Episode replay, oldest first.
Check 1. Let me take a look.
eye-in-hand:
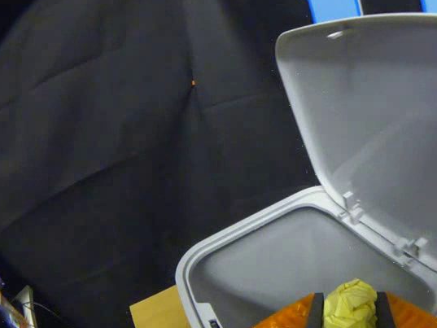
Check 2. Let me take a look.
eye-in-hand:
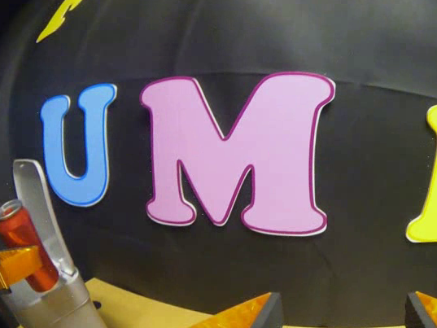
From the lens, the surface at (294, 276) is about 524 mm away.
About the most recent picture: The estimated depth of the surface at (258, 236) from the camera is 536 mm.
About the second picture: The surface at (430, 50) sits 359 mm from the camera.
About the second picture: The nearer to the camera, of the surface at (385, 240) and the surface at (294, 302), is the surface at (385, 240).
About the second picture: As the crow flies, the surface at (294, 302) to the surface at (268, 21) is 741 mm.
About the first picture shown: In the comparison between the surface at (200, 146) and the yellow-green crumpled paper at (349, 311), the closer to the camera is the yellow-green crumpled paper at (349, 311).
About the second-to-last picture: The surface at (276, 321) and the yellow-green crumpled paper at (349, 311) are 38 mm apart.
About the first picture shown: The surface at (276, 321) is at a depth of 101 mm.
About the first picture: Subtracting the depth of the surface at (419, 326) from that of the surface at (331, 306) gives 41 mm.
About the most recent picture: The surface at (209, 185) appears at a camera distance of 557 mm.
